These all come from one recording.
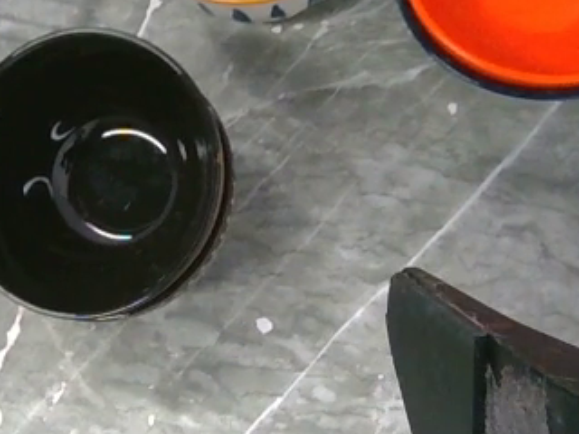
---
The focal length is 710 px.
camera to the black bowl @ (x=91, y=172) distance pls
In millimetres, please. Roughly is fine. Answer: around 318mm
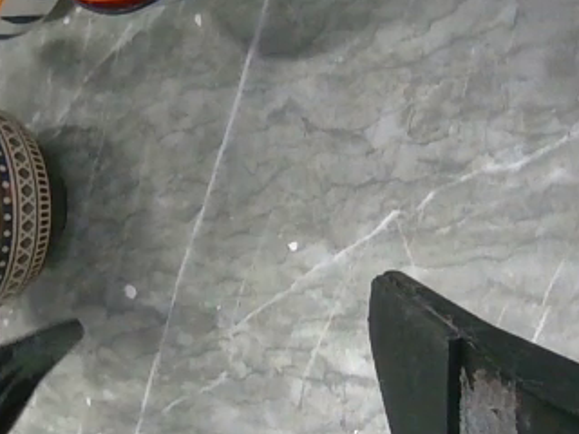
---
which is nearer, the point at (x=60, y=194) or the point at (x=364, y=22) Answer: the point at (x=364, y=22)
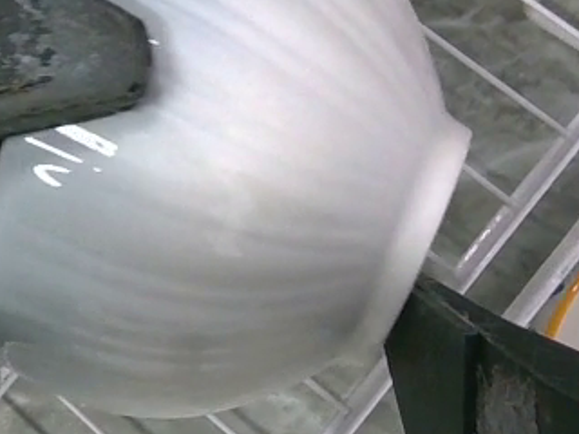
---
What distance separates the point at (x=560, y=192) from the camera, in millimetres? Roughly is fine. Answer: around 266mm
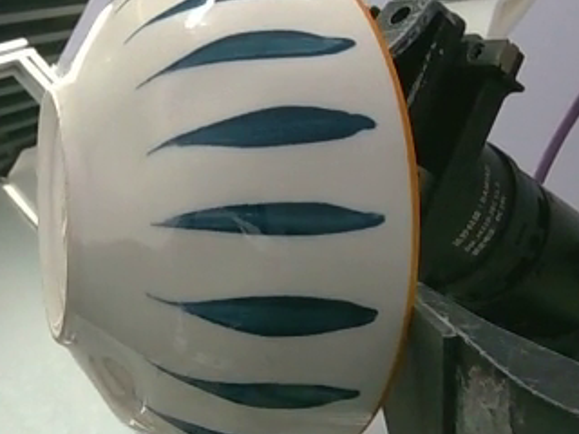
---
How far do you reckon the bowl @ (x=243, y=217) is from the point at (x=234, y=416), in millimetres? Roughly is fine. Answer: around 34mm
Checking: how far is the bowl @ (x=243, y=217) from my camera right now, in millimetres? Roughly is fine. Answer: around 110mm
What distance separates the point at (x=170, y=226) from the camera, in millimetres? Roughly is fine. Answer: around 111mm
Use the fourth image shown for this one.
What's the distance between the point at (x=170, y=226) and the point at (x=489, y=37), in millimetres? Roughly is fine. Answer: around 160mm
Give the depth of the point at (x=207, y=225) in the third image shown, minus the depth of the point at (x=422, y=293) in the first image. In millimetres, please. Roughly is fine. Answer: -27mm
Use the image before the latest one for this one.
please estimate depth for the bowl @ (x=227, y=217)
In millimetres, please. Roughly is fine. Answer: around 109mm
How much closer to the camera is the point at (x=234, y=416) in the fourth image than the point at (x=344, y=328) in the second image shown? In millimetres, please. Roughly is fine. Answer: 154mm
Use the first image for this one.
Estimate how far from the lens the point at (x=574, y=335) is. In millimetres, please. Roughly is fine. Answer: around 310mm
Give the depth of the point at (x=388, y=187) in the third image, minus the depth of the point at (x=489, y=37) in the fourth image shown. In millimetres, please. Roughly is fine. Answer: -111mm
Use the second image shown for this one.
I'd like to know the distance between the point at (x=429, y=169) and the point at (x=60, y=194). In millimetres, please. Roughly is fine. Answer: around 190mm
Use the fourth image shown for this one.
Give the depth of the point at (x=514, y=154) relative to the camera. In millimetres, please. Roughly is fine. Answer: around 638mm
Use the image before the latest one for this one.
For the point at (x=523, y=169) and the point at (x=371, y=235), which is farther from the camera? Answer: the point at (x=523, y=169)
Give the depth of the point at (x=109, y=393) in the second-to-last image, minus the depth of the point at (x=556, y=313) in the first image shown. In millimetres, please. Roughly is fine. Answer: -187mm
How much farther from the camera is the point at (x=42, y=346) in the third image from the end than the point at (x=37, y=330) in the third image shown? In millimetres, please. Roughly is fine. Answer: 167mm
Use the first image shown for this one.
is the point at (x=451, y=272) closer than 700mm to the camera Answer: yes
